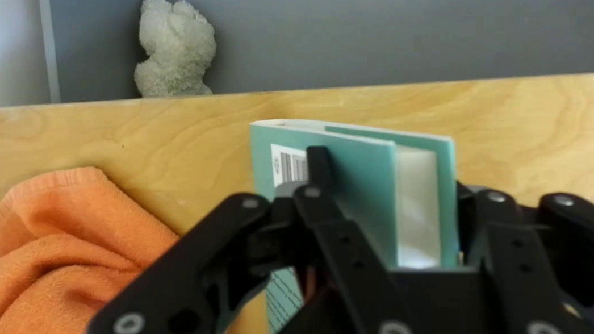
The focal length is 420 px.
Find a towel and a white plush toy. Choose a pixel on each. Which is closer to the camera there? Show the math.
Towel: pixel (70, 239), depth ≈ 30.1 cm
White plush toy: pixel (175, 29), depth ≈ 46.5 cm
Depths: 30.1 < 46.5
Closer: towel
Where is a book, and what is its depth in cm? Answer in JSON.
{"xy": [392, 165], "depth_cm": 12.9}
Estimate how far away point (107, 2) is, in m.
0.485
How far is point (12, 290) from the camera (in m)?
0.278
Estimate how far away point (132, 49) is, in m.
0.524
